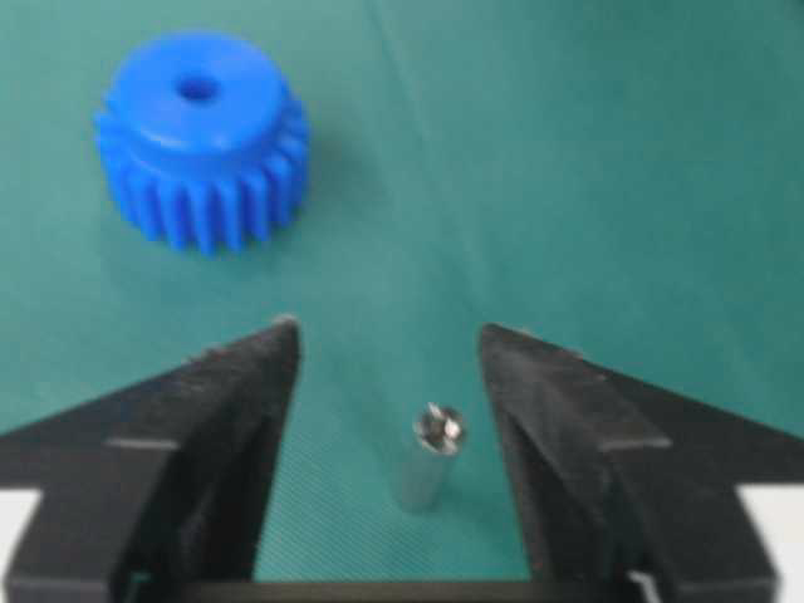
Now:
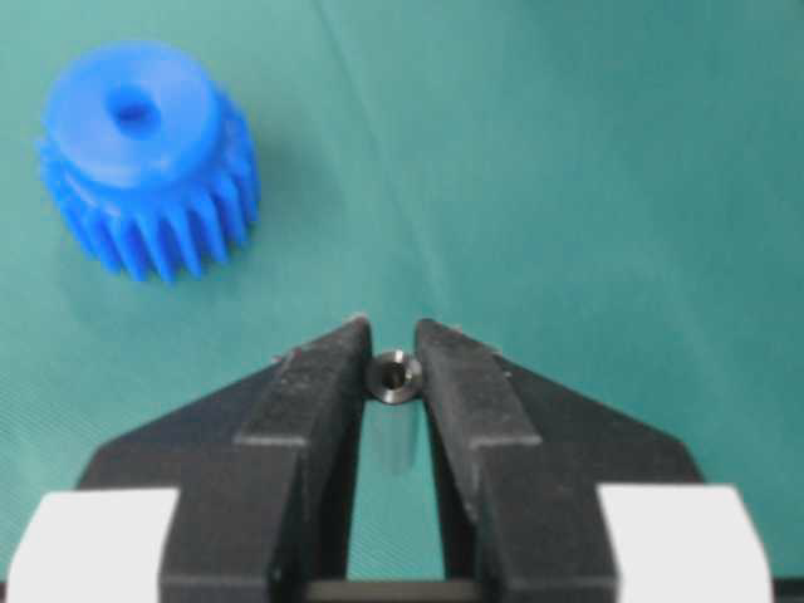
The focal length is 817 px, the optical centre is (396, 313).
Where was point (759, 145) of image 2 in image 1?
[800, 172]
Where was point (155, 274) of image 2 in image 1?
[195, 245]
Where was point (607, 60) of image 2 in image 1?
[653, 80]
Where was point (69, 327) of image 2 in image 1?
[101, 290]
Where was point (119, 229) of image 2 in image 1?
[169, 195]
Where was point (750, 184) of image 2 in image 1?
[791, 208]
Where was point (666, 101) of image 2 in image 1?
[710, 122]
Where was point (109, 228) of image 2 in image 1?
[159, 194]
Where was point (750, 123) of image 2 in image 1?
[792, 151]
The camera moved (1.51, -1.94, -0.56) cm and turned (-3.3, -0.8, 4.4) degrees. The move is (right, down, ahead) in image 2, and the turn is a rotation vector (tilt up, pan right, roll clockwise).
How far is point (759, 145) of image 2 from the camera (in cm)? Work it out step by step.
Same point in image 1: (800, 172)
Lens distortion: small
Without the rotation = (800, 172) rotated by (3.3, 0.8, -4.4) degrees = (806, 90)
Parallax in y = 90 - 145 = -55 px
Pixels from centre = 90 - 313 = -223 px
Depth = (focal length × move down - pixels from centre × move ahead) / parallax = (817 × (-1.94) - (-223) × (-0.56)) / (-55) = (-1584.98 - 124.88) / (-55) = -1709.86 / (-55) = 31.1 cm
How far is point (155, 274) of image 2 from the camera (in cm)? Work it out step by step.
Same point in image 1: (195, 245)
Lens distortion: small
Without the rotation = (195, 245) rotated by (3.3, 0.8, -4.4) degrees = (199, 213)
Parallax in y = 213 - 274 = -61 px
Pixels from centre = 213 - 313 = -100 px
Depth = (focal length × move down - pixels from centre × move ahead) / parallax = (817 × (-1.94) - (-100) × (-0.56)) / (-61) = (-1584.98 - 56) / (-61) = -1640.98 / (-61) = 26.9 cm
